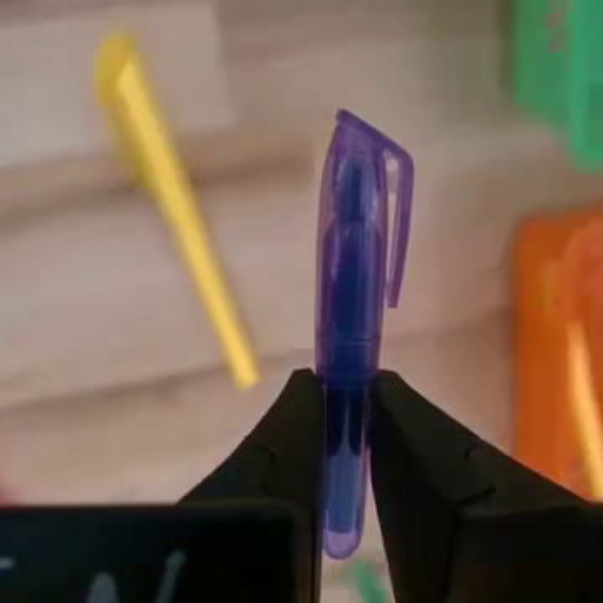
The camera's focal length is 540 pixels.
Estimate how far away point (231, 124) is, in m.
0.20
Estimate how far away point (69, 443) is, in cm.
24.8
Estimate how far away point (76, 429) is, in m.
0.24
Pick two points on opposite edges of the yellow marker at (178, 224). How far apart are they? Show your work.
Physical span ≈ 14.4 cm
Opposite edges: (104, 43), (245, 387)
Apparent span = √((245 - 104)² + (387 - 43)²) = 372 px
